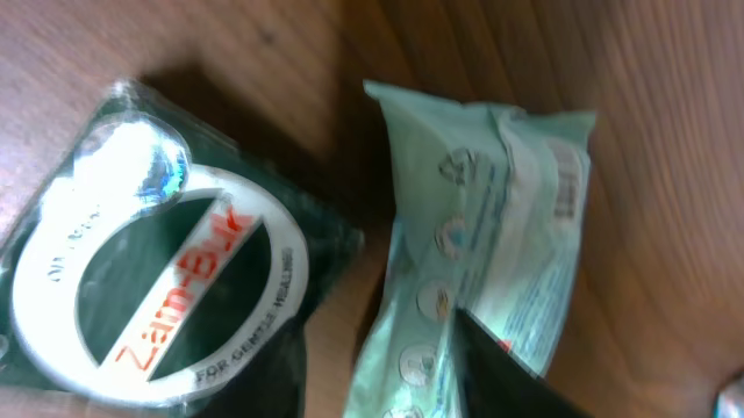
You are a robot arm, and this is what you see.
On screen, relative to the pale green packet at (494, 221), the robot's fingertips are lower.
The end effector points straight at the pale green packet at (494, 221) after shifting 31 millimeters to the right and 29 millimeters up.
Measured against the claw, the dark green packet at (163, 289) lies left.
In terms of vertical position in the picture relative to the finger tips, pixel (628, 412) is further down.
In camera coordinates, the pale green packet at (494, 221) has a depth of 94 millimeters.
